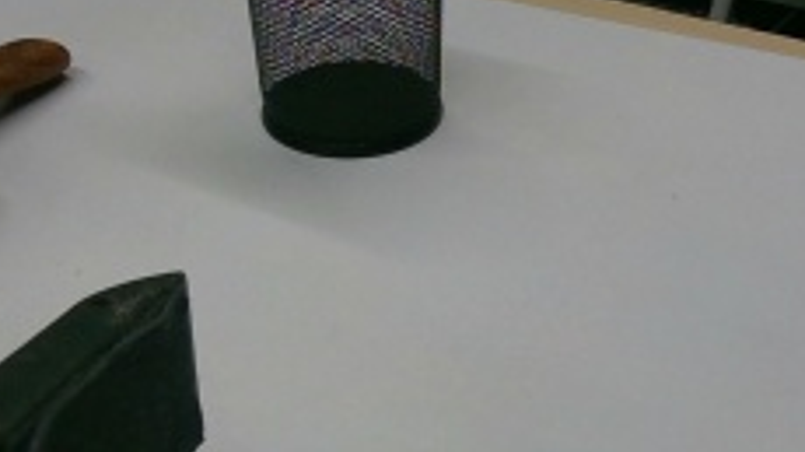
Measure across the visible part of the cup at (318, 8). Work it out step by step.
Real span ≈ 7.5 cm
Opposite edges: (250, 8), (439, 8)
Span in pixels = 439 - 250 = 189 px
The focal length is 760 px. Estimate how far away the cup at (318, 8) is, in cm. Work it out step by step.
Distance from the camera = focal length · real span / span in pixels = 760 · 7.5 / 189 = 30.2 cm
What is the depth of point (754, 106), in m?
0.372
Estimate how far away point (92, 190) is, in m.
0.302
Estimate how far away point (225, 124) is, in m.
0.346
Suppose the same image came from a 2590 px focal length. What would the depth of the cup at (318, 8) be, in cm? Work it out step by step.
Distance from the camera = focal length · real span / span in pixels = 2590 · 7.5 / 189 = 102.8 cm
